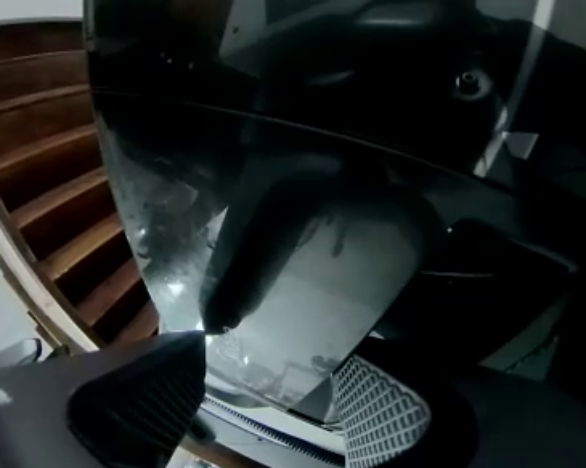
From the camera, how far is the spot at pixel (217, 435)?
Roughly 56.6 centimetres from the viewpoint.
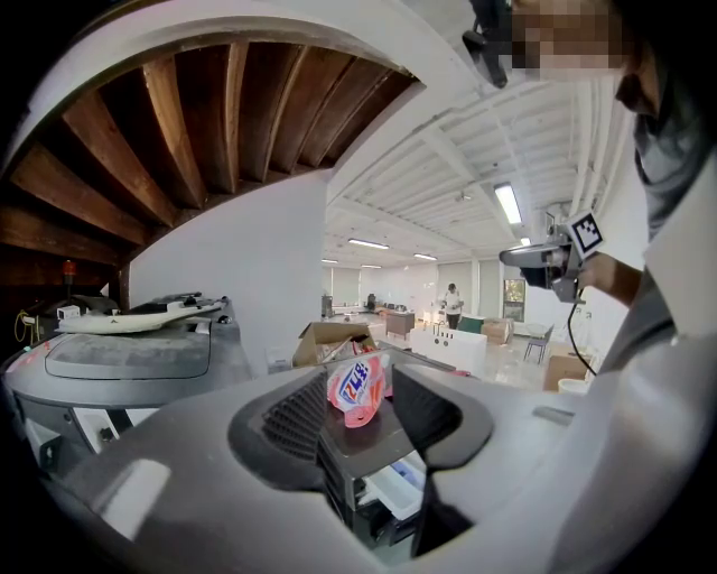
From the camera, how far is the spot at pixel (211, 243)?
Roughly 103.8 centimetres from the viewpoint.
